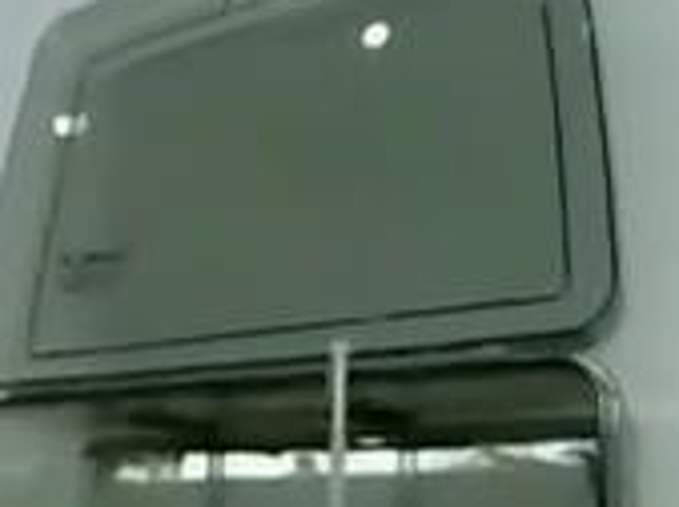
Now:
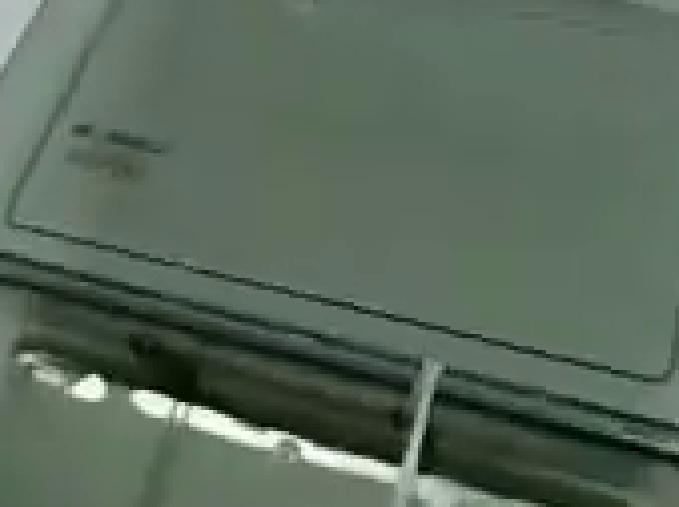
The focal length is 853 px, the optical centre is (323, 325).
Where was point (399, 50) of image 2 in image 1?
[283, 94]
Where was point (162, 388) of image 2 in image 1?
[199, 447]
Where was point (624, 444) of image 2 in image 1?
[527, 365]
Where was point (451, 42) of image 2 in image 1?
[322, 68]
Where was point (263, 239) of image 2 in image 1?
[214, 296]
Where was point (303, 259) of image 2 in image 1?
[247, 301]
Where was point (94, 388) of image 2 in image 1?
[149, 466]
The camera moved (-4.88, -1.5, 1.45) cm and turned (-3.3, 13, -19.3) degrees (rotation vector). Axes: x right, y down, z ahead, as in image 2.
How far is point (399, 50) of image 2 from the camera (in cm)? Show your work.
In image 1: (283, 94)
Lens distortion: too large to triangulate
Estimated depth ≈ 17.6 cm
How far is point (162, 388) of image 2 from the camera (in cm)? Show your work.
In image 1: (199, 447)
Lens distortion: small
With the camera's turn undone = (199, 447) rotated by (3.3, -13, 19.3) degrees = (-32, 320)
Shift in x = -32 - 162 = -194 px
Pixels from centre = -32 - 323 = -355 px
Depth = (focal length * move right - pixels from centre * move ahead) / shift = (853 * (-4.88) - (-355) * 1.45) / (-194) = (-4162.64 - (-514.75)) / (-194) = -3647.89 / (-194) = 18.8 cm
